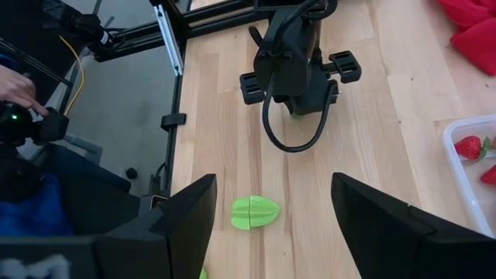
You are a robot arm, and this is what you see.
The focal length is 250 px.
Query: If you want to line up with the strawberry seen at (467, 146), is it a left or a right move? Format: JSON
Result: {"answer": "right"}
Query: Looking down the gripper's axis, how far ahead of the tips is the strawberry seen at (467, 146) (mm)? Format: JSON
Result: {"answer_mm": 227}
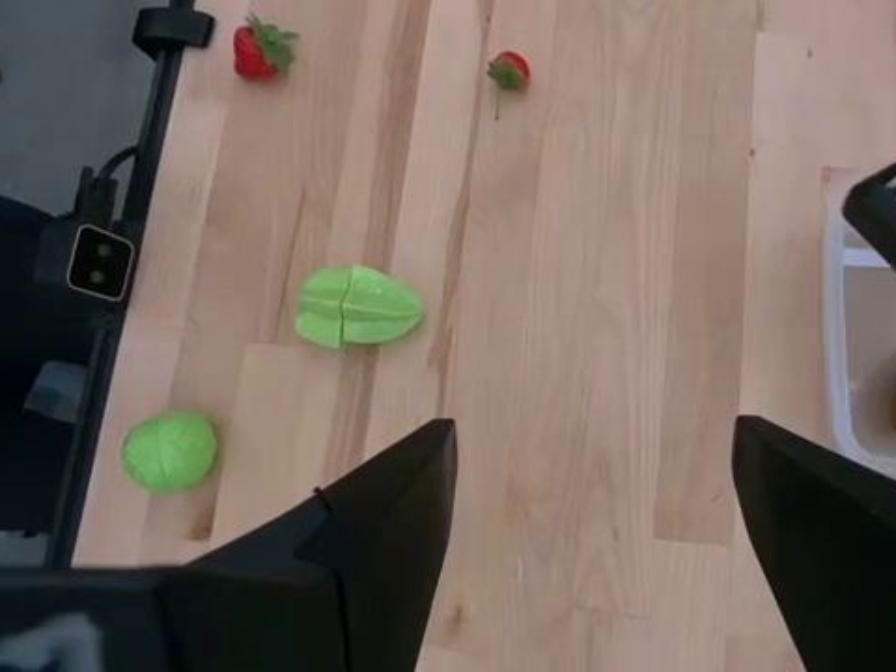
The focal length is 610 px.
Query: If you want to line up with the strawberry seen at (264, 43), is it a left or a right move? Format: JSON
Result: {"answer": "left"}
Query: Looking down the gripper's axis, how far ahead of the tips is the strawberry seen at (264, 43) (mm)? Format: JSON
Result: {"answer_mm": 365}
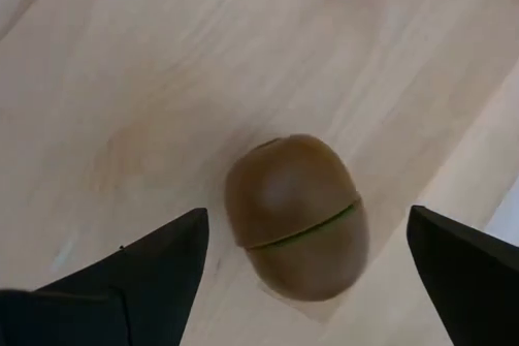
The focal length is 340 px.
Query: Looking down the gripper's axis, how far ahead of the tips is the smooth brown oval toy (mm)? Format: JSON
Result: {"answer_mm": 6}
